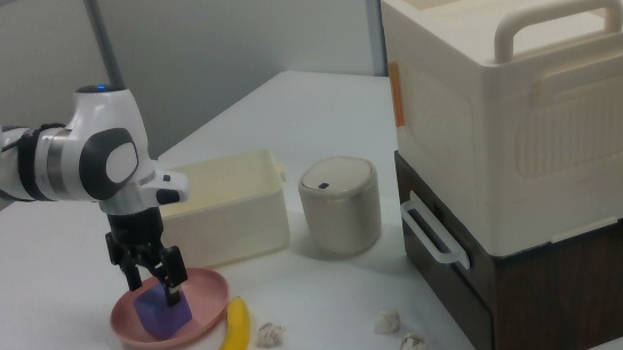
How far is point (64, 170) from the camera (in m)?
0.875
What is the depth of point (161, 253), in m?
1.037
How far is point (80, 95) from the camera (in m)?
0.932
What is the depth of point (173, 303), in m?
1.095
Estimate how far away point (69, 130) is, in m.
0.897
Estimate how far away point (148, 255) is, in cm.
106.3
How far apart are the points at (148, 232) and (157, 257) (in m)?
0.044
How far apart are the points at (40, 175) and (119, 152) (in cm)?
10.0
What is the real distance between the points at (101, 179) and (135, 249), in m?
0.212
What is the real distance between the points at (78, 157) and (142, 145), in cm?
12.9
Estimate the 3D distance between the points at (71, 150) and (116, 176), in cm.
6.4
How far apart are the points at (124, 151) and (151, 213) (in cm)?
13.9
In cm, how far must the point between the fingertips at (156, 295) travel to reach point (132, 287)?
4.6
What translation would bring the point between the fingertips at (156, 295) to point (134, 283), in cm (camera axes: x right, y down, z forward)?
-4.0, -1.9, 1.4
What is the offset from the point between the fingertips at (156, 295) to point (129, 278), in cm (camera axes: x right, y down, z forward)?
-4.4, -2.8, 0.4
